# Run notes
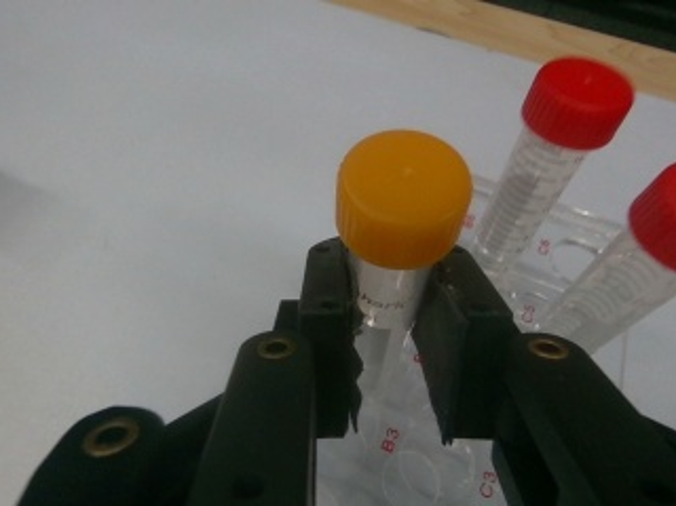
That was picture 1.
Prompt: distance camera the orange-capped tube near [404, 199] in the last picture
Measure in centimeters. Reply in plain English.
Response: Along the camera's viewing axis, the orange-capped tube near [404, 199] in the last picture is 5.6 centimetres out.

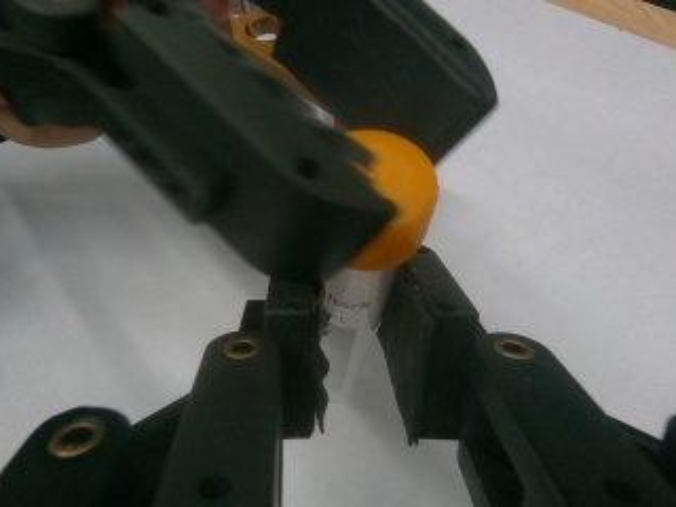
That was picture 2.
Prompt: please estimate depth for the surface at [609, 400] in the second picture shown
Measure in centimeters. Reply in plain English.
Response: The camera's distance to the surface at [609, 400] in the second picture shown comes out to 20.8 centimetres.

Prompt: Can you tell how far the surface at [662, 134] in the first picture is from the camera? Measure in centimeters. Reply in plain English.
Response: The distance from the camera to the surface at [662, 134] in the first picture is 27.7 centimetres.

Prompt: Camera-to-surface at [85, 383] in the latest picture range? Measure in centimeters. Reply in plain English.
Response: The camera's distance to the surface at [85, 383] in the latest picture comes out to 20.7 centimetres.

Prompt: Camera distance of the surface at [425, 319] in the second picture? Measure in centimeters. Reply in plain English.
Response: Relative to the camera, the surface at [425, 319] in the second picture sits at a depth of 7.7 centimetres.

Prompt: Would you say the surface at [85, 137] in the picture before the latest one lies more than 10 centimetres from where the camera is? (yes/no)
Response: yes

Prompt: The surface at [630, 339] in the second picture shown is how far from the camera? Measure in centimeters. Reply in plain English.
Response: Measured from the camera, the surface at [630, 339] in the second picture shown is 22.5 centimetres away.

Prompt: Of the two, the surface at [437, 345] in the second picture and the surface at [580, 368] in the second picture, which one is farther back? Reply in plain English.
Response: Ranking the surface at [437, 345] in the second picture and the surface at [580, 368] in the second picture by depth, the farther comes out as the surface at [580, 368] in the second picture.

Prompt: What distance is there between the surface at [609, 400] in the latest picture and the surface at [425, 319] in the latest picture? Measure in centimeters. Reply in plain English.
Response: Straight-line distance, the surface at [609, 400] in the latest picture to the surface at [425, 319] in the latest picture: 17.5 centimetres.

